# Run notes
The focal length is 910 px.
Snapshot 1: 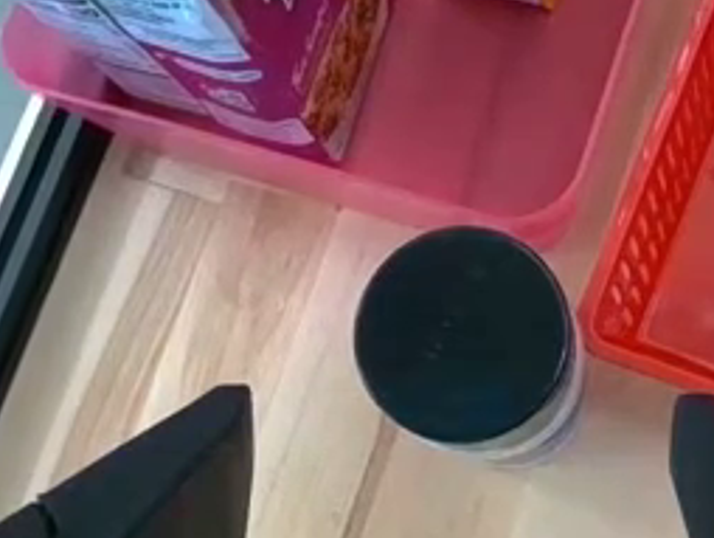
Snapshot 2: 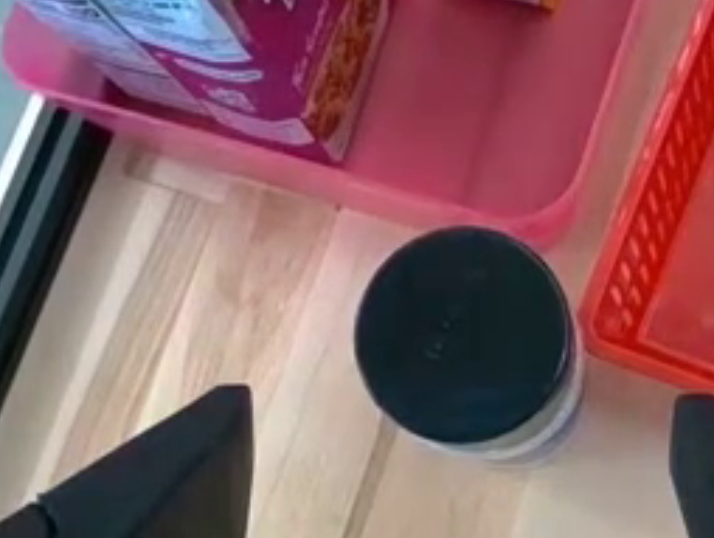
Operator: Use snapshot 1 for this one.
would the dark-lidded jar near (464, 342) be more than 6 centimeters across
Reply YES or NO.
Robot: NO
